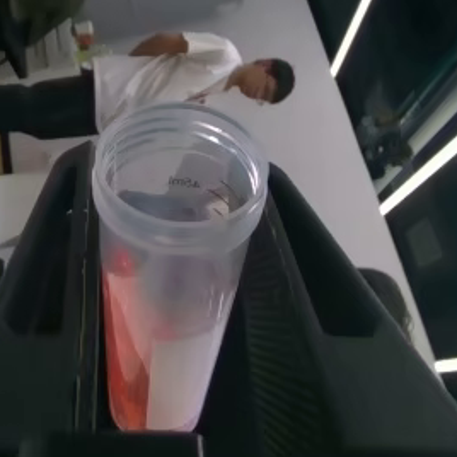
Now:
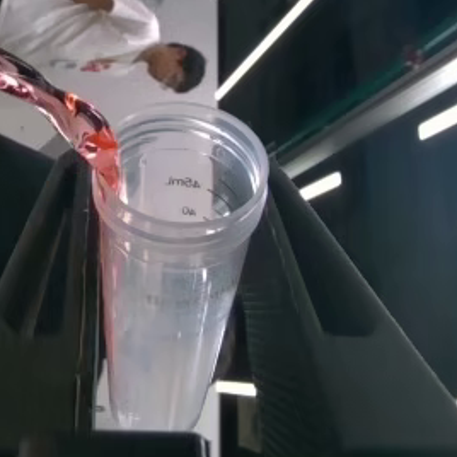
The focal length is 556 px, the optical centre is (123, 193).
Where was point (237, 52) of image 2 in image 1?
[340, 17]
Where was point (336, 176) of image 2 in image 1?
out of view
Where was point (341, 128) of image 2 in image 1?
out of view
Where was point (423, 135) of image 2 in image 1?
out of view
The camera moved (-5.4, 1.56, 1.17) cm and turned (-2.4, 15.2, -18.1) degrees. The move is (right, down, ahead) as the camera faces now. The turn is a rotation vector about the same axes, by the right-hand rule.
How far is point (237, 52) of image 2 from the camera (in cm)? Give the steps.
In image 1: (340, 17)
Lens distortion: small
Without the rotation = (340, 17) rotated by (2.4, -15.2, 18.1) degrees = (230, 55)
Disparity in x = 230 - 237 = -7 px, too small to triangulate
Depth by eye ≈ 504.3 cm
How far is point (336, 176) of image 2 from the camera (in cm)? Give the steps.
In image 1: out of view, so can't triangulate
Depth by eye ≈ 459.8 cm
